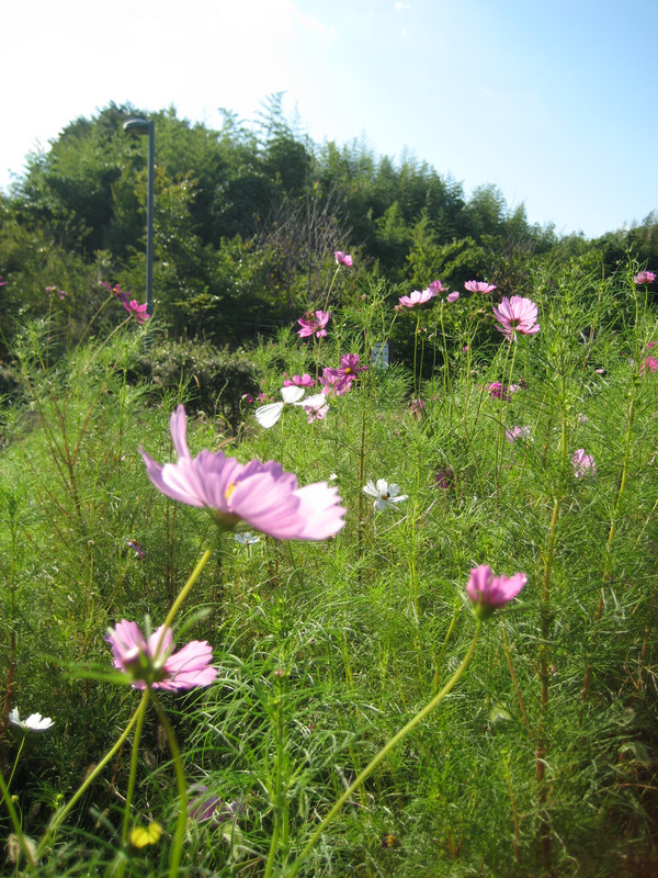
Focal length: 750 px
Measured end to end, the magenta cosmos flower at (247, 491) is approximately 3 in.
